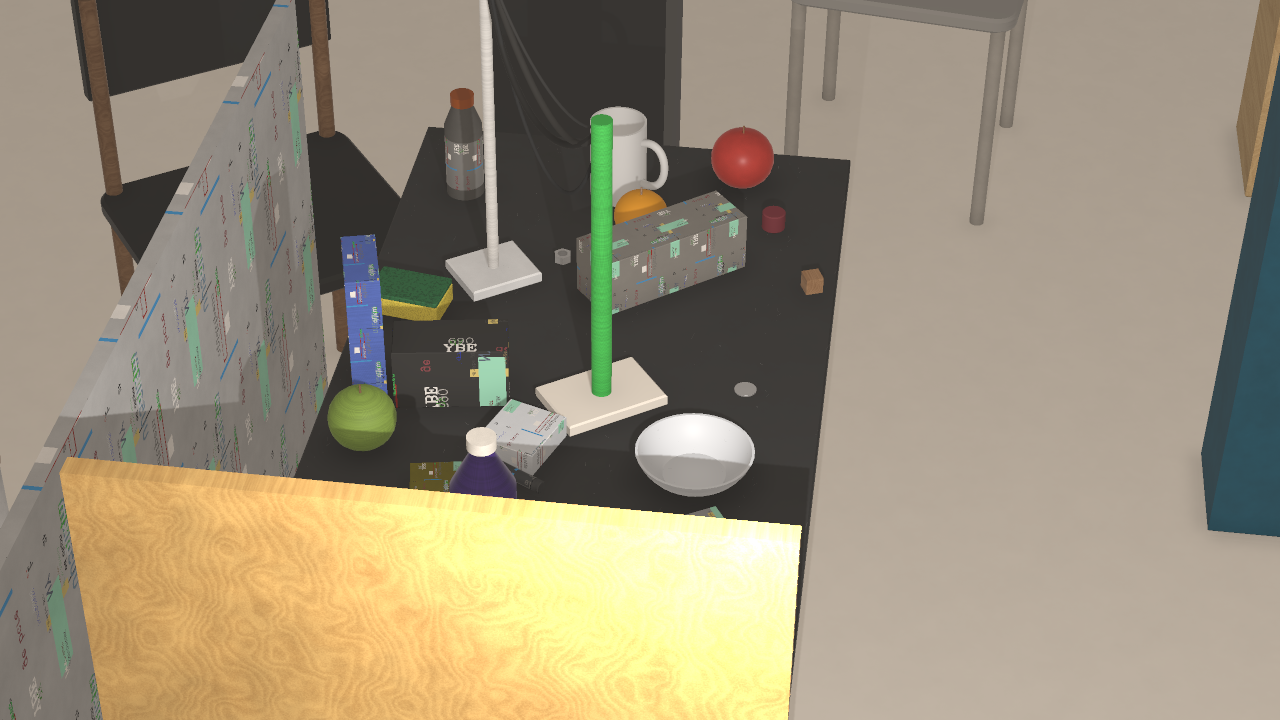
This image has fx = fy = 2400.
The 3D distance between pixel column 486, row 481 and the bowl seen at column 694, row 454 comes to 0.36 m.
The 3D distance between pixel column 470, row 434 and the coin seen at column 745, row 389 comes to 0.49 m.
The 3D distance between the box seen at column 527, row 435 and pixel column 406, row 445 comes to 0.14 m.
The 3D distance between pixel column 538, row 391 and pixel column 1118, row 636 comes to 1.44 m.
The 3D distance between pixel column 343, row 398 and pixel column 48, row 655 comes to 0.44 m.
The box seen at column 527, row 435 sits 2.64 m from the camera.
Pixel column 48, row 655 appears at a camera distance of 2.39 m.
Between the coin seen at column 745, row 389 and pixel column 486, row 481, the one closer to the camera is pixel column 486, row 481.
